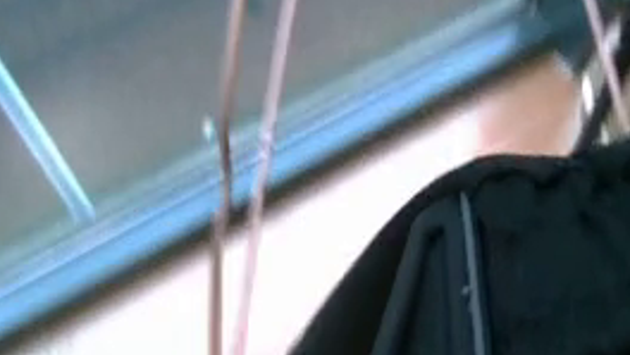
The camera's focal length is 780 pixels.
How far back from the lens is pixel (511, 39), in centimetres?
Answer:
160.4 cm
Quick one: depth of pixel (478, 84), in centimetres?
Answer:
159.7 cm
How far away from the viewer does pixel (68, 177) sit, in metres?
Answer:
1.297 m
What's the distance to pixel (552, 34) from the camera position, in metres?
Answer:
1.612 m
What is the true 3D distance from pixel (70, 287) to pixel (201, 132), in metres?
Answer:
0.342 m
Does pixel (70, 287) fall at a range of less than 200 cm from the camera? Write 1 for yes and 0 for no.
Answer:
1
